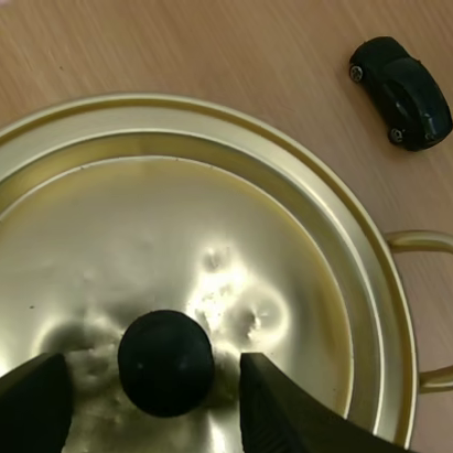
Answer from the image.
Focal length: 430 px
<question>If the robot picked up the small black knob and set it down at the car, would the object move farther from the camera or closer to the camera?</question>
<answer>farther</answer>
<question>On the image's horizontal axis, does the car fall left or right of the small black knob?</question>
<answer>right</answer>
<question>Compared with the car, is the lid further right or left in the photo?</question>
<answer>left</answer>
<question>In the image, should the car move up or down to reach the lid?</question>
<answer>down</answer>
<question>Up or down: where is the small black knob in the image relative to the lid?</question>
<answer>down</answer>
